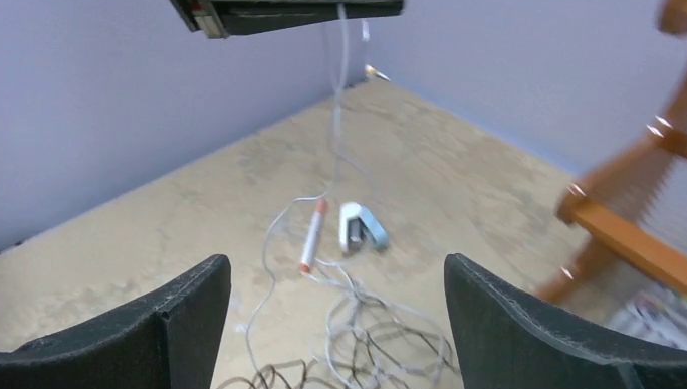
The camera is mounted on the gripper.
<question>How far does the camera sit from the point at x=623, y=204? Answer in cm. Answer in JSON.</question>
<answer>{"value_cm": 33.7}</answer>
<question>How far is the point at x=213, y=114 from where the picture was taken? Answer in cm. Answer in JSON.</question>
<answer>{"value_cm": 73.1}</answer>
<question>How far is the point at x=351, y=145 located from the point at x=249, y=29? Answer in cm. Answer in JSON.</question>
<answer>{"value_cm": 48.8}</answer>
